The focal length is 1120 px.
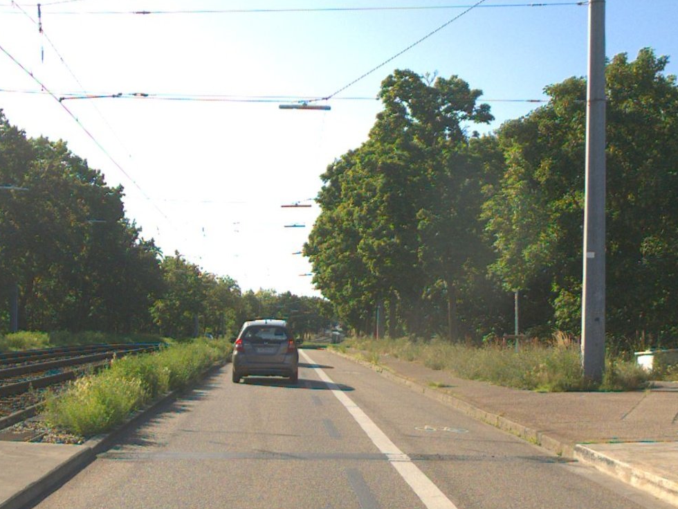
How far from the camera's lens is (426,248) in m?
40.3

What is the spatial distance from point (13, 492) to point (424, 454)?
548cm

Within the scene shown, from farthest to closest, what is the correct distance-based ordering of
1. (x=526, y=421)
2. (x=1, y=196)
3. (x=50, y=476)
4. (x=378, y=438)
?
(x=1, y=196) > (x=526, y=421) > (x=378, y=438) > (x=50, y=476)

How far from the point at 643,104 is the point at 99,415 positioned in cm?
2845

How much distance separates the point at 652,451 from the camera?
1229cm

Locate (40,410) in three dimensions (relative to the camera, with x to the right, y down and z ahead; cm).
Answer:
(-441, 219, 1631)

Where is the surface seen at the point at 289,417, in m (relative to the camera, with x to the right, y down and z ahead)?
(-0.78, 2.45, 17.54)

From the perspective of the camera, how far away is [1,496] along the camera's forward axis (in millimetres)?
8514

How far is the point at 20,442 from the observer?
11919 mm

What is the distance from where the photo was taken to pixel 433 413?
19725 mm

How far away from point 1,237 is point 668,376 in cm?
4667

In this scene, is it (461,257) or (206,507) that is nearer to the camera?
(206,507)

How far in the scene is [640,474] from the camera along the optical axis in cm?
1102

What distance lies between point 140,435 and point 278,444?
6.33 ft

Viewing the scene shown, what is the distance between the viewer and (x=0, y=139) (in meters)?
67.0

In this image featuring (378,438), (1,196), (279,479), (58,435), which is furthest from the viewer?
(1,196)

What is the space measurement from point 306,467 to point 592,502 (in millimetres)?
3102

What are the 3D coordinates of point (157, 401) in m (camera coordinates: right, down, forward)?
(-3.08, 2.36, 18.74)

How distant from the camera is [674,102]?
36020 millimetres

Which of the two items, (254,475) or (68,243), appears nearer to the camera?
(254,475)

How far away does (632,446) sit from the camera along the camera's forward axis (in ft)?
41.7

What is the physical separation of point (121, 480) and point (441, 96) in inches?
1301

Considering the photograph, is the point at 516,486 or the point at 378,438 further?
the point at 378,438
